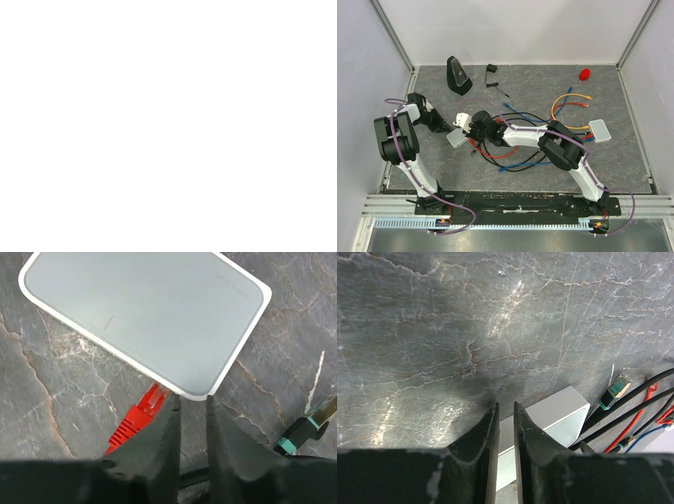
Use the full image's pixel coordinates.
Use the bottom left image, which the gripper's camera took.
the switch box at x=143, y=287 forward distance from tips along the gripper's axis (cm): 5
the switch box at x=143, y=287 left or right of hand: left
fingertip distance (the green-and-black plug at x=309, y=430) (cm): 7
